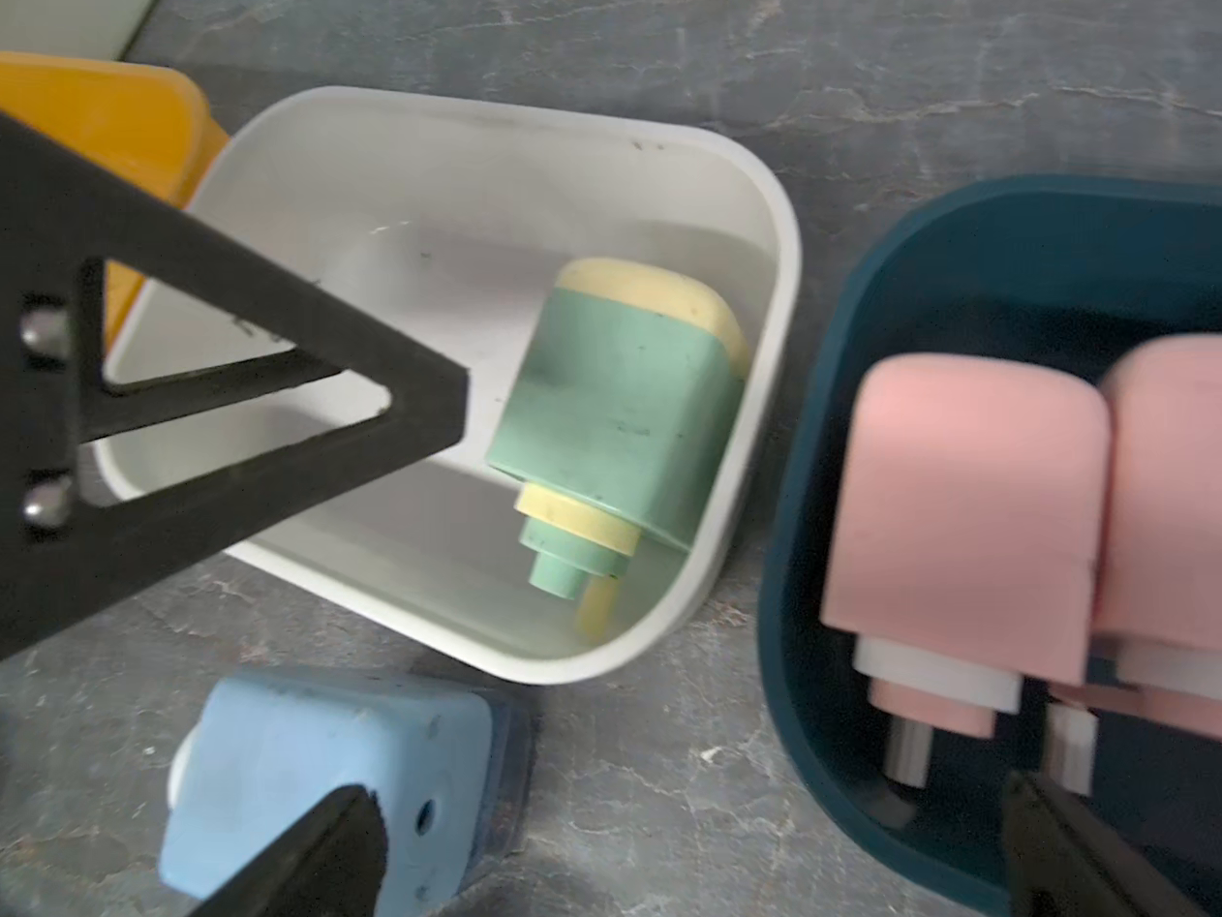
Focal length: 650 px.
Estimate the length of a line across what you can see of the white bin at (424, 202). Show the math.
Physical span ≈ 18.0 cm
Opposite edges: (442, 651), (512, 107)
Span in pixels = √((512 − 442)² + (651 − 107)²) = 548 px
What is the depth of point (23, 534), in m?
0.09
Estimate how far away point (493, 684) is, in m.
0.24
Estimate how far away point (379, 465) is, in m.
0.12
